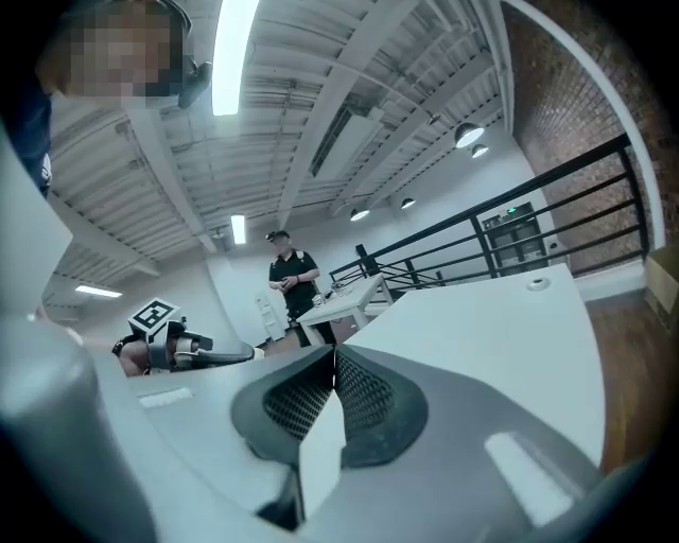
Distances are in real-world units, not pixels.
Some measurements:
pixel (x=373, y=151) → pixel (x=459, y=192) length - 302cm
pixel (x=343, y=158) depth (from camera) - 231cm
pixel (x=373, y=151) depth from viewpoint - 287cm
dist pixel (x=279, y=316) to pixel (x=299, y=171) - 313cm
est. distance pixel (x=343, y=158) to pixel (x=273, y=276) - 211cm
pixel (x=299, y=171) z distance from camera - 227cm
